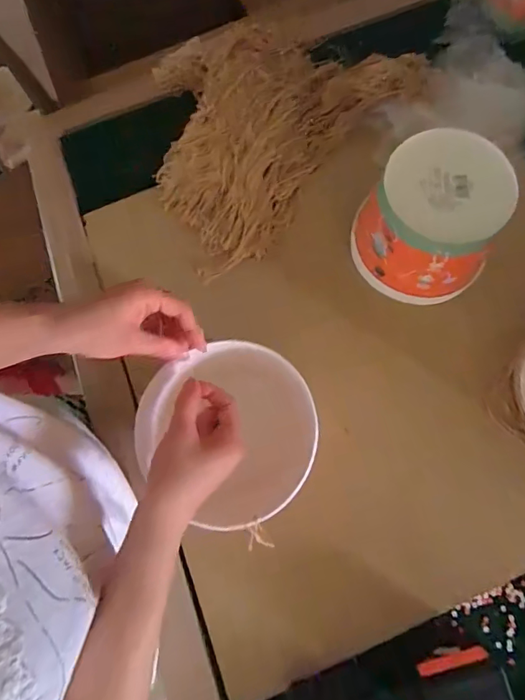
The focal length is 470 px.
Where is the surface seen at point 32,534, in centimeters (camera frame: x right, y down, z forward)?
(-15.0, 11.3, 34.0)

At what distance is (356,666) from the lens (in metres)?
0.549

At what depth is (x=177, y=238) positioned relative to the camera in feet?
2.001

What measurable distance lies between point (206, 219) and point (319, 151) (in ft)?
0.582

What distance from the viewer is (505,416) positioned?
0.553 meters

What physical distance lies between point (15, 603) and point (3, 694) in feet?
0.137

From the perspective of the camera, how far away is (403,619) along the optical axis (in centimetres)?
54.0

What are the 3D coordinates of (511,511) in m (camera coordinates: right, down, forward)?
(0.269, 0.163, 0.543)

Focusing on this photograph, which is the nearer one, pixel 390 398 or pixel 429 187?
pixel 429 187

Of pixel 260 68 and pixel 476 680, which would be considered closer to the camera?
pixel 476 680

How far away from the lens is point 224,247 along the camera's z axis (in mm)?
606

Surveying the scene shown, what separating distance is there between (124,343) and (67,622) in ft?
0.605

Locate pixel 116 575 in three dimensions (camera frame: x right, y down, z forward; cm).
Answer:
(-10.8, 15.8, 38.9)

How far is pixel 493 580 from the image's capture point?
0.545 m

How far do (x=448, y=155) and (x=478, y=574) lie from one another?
1.437 ft

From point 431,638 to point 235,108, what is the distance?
25.47 inches

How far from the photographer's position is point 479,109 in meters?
0.531

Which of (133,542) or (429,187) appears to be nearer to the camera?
(133,542)

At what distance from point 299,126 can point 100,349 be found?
0.403 metres

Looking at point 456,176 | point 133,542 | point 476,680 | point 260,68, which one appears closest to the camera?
point 133,542

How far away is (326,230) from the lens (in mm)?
590

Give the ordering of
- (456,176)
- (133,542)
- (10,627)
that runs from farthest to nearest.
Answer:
(456,176) > (133,542) > (10,627)

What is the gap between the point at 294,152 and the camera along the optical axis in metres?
0.588
